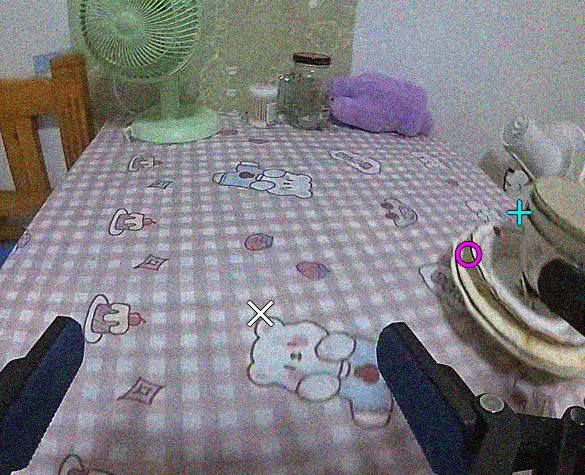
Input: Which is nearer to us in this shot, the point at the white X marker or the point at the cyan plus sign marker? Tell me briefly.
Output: The point at the white X marker, by the look of it.
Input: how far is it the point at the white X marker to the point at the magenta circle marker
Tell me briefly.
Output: Somewhere around 203 mm.
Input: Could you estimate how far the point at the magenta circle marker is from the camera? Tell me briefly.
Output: About 327 mm from the camera.
